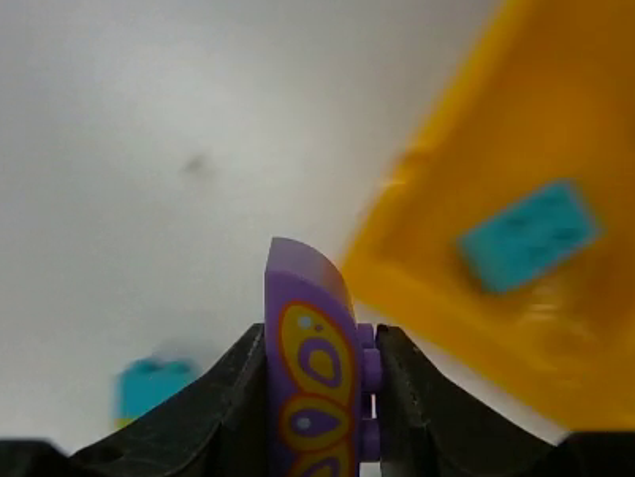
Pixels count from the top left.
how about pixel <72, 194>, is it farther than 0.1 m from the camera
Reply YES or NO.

YES

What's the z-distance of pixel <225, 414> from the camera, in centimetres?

9.0

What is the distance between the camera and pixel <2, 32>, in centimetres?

32.7

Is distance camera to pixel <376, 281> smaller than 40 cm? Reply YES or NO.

YES

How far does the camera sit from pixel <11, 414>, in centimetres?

30.2

